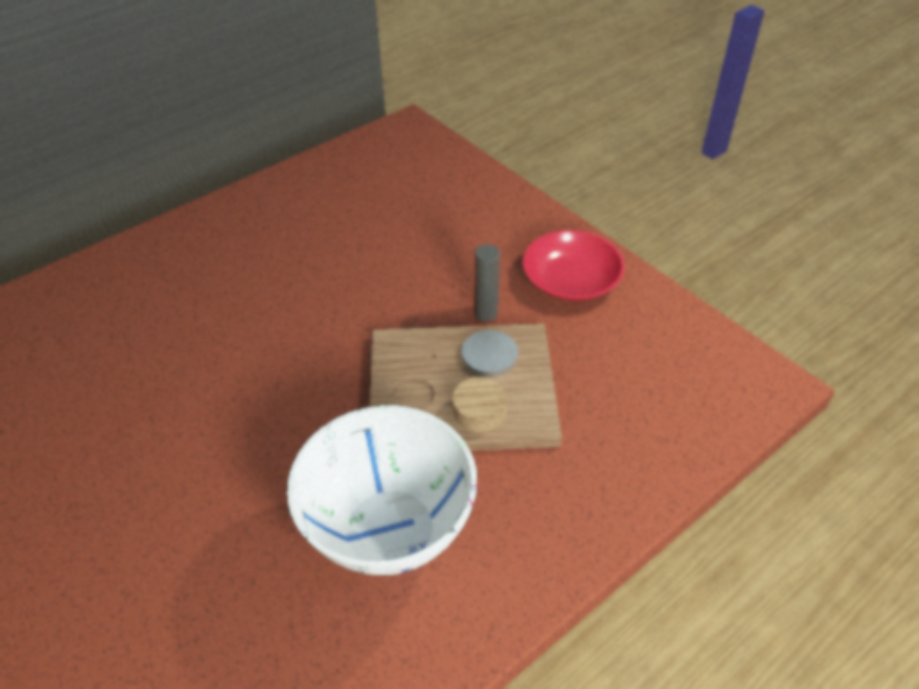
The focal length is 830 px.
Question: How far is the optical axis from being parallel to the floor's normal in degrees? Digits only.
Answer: 42

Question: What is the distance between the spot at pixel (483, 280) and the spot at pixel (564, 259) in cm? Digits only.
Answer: 13.6

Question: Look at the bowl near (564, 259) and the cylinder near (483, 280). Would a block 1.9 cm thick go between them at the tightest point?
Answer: yes

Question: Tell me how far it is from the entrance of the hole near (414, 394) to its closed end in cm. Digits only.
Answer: 0.4

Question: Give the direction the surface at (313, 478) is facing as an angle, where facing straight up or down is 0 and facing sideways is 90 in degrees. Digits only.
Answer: 69

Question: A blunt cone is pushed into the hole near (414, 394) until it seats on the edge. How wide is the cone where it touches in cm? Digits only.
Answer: 3.8

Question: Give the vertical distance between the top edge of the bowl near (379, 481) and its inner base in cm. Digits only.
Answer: 7.1

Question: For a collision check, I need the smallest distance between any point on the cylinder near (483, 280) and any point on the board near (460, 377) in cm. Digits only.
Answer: 1.7

